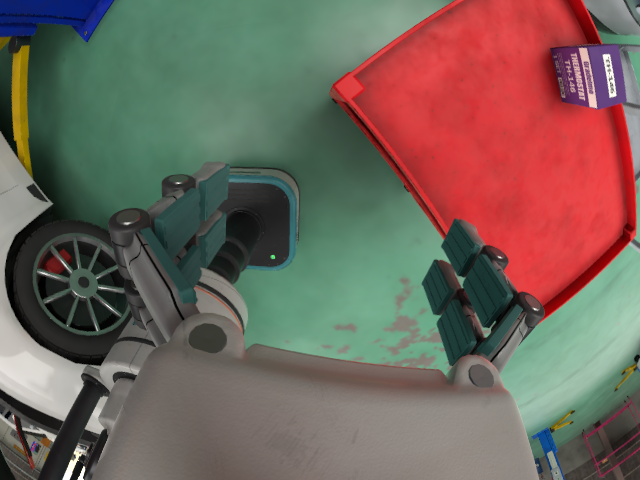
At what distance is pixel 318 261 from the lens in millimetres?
1523

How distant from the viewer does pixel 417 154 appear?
0.337 metres

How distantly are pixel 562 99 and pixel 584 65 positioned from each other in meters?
0.082

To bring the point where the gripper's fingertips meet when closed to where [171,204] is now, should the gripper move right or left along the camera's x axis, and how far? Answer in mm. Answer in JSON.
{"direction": "left", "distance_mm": 61}

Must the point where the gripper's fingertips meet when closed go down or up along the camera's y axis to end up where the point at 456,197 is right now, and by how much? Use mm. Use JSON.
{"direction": "up", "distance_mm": 54}

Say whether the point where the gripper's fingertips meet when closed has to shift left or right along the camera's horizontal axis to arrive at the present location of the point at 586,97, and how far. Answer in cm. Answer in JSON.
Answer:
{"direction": "right", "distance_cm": 34.7}

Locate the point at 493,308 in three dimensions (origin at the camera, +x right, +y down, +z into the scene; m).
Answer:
(0.068, 0.027, 0.093)

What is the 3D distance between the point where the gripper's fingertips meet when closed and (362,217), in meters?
1.261

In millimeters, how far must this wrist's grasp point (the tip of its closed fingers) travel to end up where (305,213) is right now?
1246

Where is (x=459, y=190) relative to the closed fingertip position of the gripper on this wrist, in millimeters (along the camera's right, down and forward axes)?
(187, -64, 209)

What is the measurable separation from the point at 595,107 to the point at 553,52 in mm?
101

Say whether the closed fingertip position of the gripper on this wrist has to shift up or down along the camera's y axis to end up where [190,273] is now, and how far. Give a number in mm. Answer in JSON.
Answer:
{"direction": "down", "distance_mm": 20}

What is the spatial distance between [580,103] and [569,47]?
80 millimetres

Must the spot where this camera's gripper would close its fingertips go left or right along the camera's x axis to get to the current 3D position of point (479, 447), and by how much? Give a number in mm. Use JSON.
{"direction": "right", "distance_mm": 21}

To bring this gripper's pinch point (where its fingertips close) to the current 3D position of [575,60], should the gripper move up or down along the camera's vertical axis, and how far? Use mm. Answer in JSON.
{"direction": "up", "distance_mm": 230}

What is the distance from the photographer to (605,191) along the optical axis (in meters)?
0.334

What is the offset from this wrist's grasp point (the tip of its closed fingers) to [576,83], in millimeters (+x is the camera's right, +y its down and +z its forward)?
(341, -207, 75)

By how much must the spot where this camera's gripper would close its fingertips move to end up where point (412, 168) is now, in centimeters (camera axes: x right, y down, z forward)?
(11.2, -8.8, 19.8)

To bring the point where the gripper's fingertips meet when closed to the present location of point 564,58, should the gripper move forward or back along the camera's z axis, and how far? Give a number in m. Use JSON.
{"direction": "forward", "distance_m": 0.072}

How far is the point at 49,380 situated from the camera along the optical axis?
548mm
